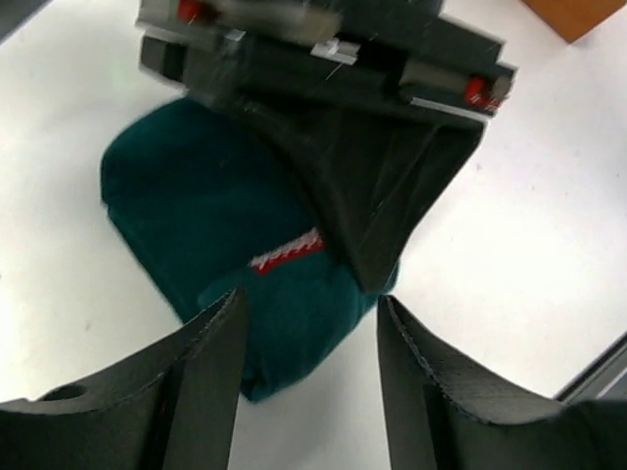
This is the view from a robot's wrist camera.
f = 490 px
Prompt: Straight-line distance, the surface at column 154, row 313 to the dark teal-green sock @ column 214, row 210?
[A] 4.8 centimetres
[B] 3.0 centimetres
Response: A

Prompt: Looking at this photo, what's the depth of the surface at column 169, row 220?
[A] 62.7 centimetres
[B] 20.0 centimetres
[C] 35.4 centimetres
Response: B

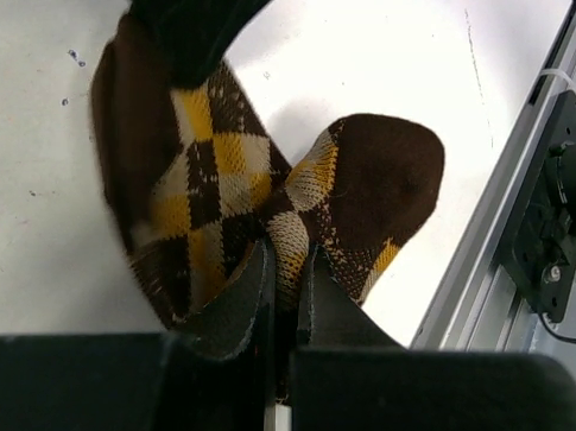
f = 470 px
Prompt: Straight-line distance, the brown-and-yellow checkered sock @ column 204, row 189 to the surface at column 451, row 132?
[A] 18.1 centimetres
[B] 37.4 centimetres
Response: A

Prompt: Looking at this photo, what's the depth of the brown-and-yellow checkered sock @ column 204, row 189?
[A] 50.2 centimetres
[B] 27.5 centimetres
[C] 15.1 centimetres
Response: C

